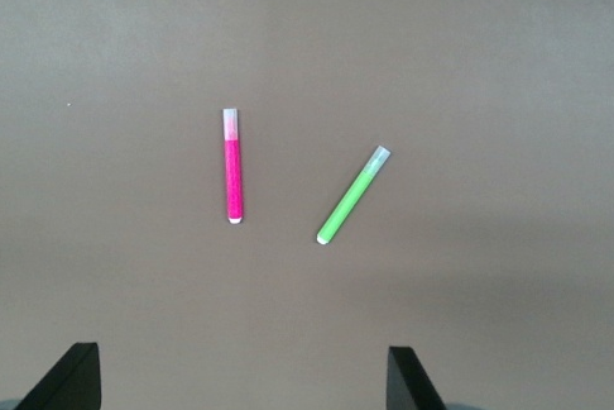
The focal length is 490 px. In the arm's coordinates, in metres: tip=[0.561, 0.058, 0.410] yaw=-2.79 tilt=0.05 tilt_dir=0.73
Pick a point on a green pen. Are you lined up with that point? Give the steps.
Green pen: pixel (380, 156)
Spot straight below the gripper: (285, 183)
Error right in the image: about 0.109 m
Error up in the image: about 0.031 m
Image right, in the arm's axes = (cos(yaw), sin(yaw)) = (cos(-2.79), sin(-2.79)) = (-0.939, -0.344)
Image up, in the arm's axes = (-sin(yaw), cos(yaw)) = (0.344, -0.939)
Move = error right * image right + error up * image up = 0.109 * (-0.939, -0.344) + 0.031 * (0.344, -0.939) = (-0.092, -0.067) m
New position = tip + move = (0.561, 0.058) + (-0.092, -0.067) = (0.469, -0.009) m
Length of the move = sqrt((-0.092)^2 + (-0.067)^2) = 0.114 m
Lined up (within 0.02 m)? 0.114 >= 0.02, so no
